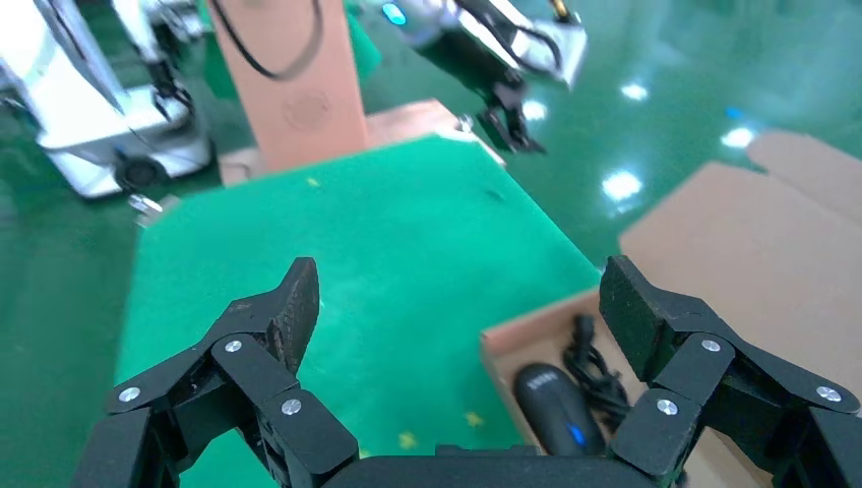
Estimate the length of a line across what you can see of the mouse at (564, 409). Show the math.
True span ≈ 5.7 cm
Endpoints: (532, 428), (584, 398)
Span in the image = √((584 - 532)² + (428 - 398)²) = 60 px
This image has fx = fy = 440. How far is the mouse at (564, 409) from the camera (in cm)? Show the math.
Depth = focal length × true span / span in the image = 440 × 5.7 / 60 = 41.8 cm
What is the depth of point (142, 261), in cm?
59.8
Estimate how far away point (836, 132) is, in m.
1.628
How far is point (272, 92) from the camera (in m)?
1.311
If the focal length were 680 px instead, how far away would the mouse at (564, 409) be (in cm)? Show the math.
Depth = focal length × true span / span in the image = 680 × 5.7 / 60 = 64.6 cm
